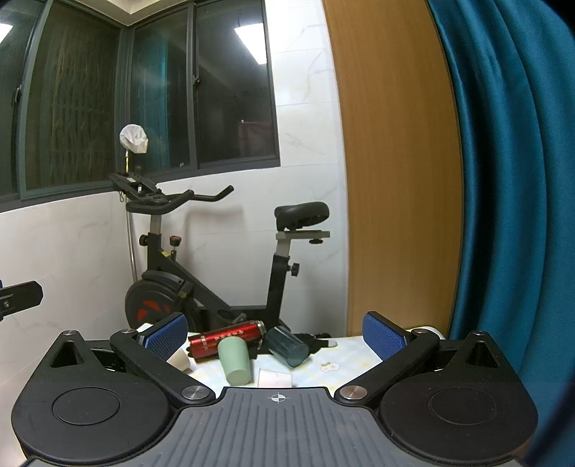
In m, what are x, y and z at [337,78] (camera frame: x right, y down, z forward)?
(0.141, -0.397, 0.517)

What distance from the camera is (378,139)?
0.538 meters

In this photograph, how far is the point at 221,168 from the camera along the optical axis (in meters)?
1.267

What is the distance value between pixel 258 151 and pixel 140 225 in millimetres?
747

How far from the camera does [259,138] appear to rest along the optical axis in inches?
48.42

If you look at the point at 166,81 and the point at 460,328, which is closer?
the point at 460,328

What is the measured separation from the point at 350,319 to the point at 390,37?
2.414 ft

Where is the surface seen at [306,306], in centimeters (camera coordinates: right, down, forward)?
(14.4, 27.0, 127.6)

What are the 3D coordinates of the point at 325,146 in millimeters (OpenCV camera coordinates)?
(210, -451, 1093)

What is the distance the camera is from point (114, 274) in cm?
119.5

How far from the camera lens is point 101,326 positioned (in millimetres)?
1062

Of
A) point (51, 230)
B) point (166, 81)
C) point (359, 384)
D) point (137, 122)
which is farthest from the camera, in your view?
point (137, 122)

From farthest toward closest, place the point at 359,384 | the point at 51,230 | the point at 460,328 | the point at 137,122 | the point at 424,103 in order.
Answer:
the point at 137,122 → the point at 51,230 → the point at 460,328 → the point at 424,103 → the point at 359,384

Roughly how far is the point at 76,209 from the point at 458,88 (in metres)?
1.456

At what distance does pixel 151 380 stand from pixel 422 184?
63.6 cm

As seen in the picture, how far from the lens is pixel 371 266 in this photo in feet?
2.001

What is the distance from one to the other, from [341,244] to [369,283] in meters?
0.578

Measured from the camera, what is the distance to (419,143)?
0.522 metres

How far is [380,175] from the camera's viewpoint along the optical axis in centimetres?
55.7

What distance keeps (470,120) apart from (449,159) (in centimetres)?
12.2

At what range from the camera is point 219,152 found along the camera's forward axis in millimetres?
1292

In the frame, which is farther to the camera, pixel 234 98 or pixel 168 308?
pixel 234 98

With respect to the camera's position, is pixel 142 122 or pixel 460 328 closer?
pixel 460 328
